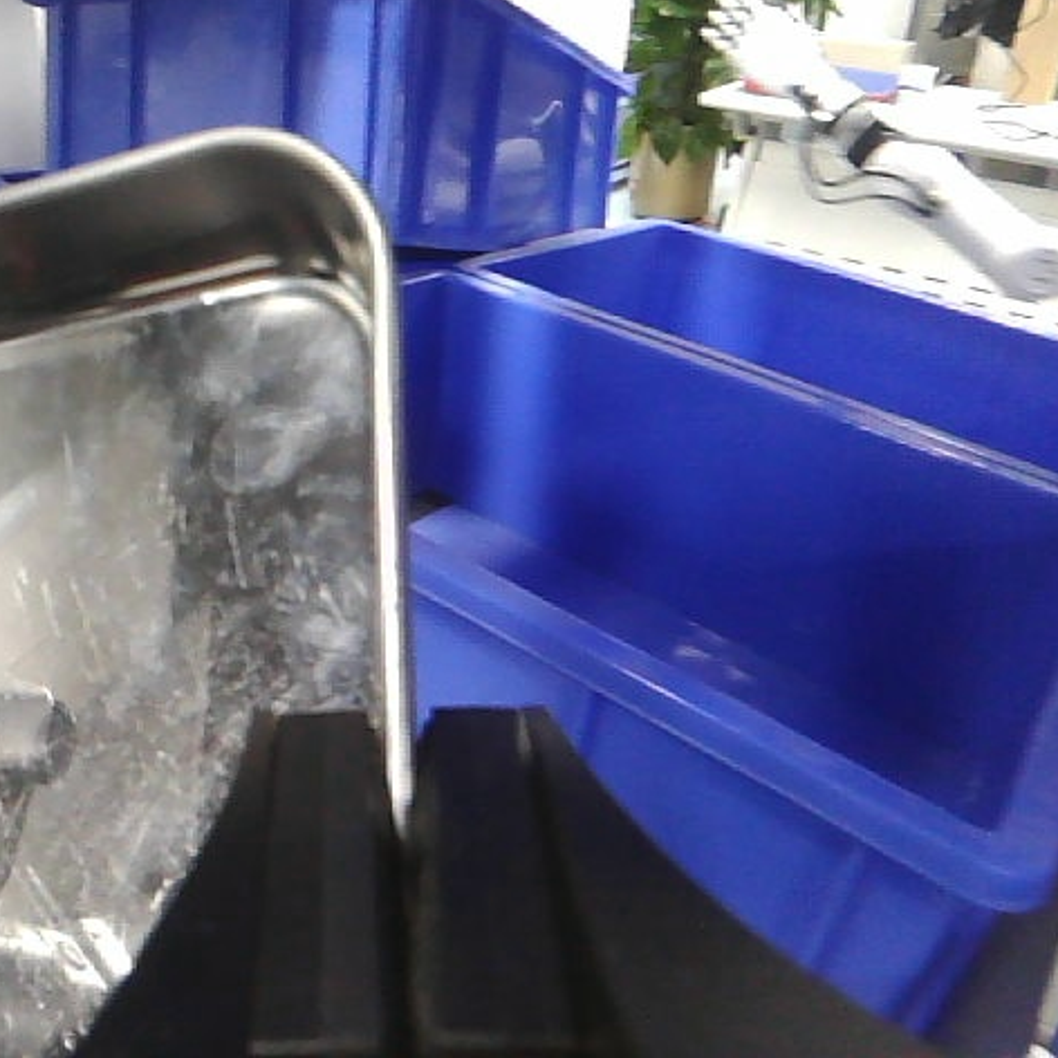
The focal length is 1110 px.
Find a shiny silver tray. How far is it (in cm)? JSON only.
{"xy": [30, 462], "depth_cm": 19.9}
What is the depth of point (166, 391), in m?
0.186
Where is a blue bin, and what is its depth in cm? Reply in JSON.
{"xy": [474, 117], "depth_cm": 76.9}
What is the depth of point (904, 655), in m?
0.616
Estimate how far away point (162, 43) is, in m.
0.769
